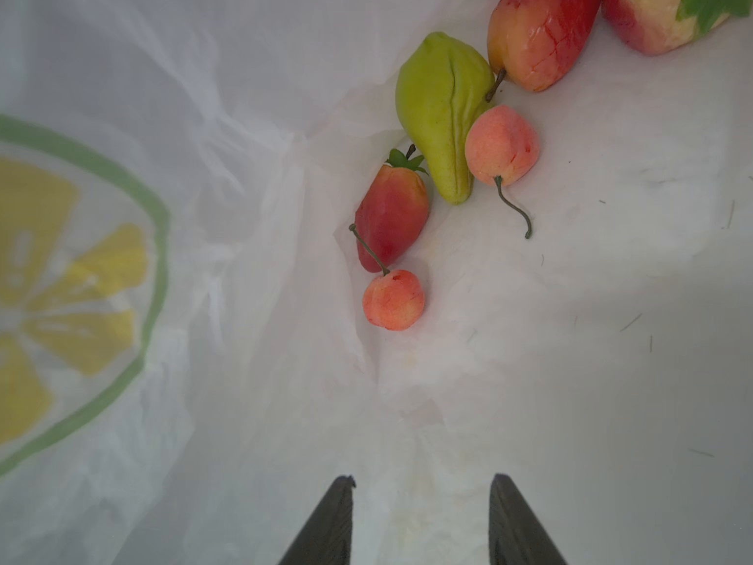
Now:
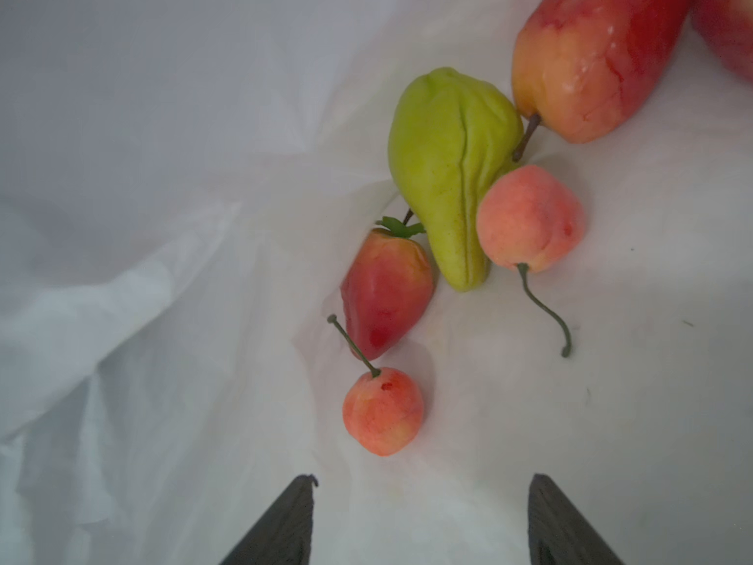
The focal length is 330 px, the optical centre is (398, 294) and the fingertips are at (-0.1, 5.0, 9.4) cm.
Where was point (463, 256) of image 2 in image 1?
[453, 173]
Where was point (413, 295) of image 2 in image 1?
[415, 213]
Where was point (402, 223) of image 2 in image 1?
[405, 157]
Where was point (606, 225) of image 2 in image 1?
[553, 148]
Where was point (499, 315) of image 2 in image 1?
[481, 221]
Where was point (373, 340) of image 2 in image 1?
[384, 252]
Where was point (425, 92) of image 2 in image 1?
[424, 50]
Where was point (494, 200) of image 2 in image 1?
[477, 128]
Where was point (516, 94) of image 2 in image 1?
[490, 54]
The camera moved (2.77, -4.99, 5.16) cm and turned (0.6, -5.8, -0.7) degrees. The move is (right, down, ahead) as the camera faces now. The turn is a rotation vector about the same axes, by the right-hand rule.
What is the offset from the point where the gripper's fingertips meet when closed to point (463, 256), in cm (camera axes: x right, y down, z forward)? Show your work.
Same point in image 1: (453, 173)
Lens distortion: small, but non-square pixels can throw off triangulation
Depth by eye ≈ 14.9 cm
Right of the camera = (x − centre x) × depth / focal length = (463 − 398) × 14.9 / 330 = 2.9 cm
Down from the camera = (y − centre y) × depth / focal length = (256 − 294) × 14.9 / 330 = -1.7 cm
From the fingertips = (right, down, depth) − fingertips = (2.9, -1.7, 14.9) − (-0.1, 5.0, 9.4) = (3.0, -6.7, 5.5) cm
If I closed now, would that point be between the fingertips? no
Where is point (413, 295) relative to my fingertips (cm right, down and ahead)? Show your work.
Same point in image 1: (415, 213)
Lens distortion: small, but non-square pixels can throw off triangulation
Depth by eye ≈ 17.9 cm
Right of the camera = (x − centre x) × depth / focal length = (413 − 398) × 17.9 / 330 = 0.8 cm
Down from the camera = (y − centre y) × depth / focal length = (295 − 294) × 17.9 / 330 = 0.1 cm
From the fingertips = (right, down, depth) − fingertips = (0.8, 0.1, 17.9) − (-0.1, 5.0, 9.4) = (0.9, -4.9, 8.5) cm
If I closed now, would that point be between the fingertips? no
